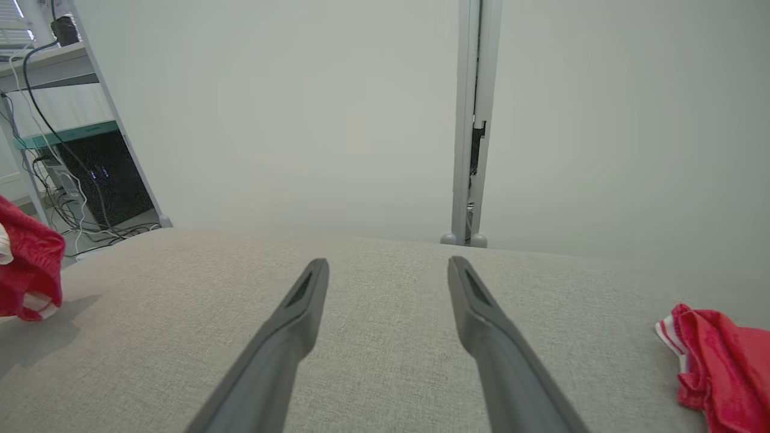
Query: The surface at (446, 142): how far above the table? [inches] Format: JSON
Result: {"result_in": 3.4}
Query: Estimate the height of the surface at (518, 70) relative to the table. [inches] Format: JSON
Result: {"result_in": 8.5}
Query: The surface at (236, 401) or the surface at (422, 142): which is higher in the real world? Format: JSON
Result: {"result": "surface at (236, 401)"}
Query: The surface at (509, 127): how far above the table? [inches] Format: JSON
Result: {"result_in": 4.5}
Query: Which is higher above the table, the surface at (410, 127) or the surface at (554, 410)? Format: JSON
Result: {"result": "surface at (554, 410)"}
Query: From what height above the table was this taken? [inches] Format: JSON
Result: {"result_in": 8.4}
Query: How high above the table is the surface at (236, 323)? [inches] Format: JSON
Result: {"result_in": 0.0}
